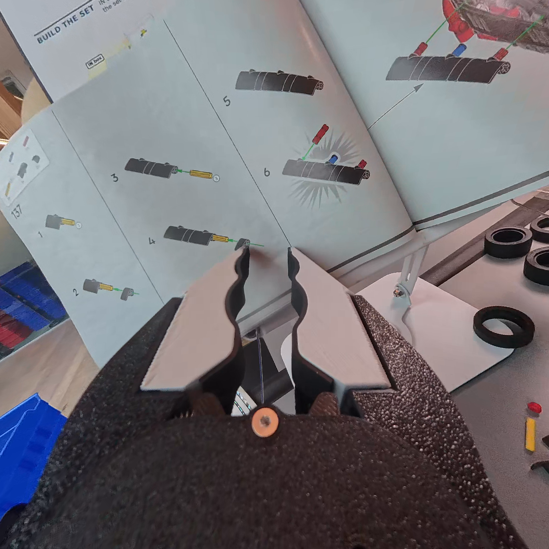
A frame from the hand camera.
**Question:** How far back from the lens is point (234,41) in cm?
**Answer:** 13.1

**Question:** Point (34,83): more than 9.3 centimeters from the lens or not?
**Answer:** yes

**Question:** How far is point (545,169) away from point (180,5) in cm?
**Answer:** 22.0

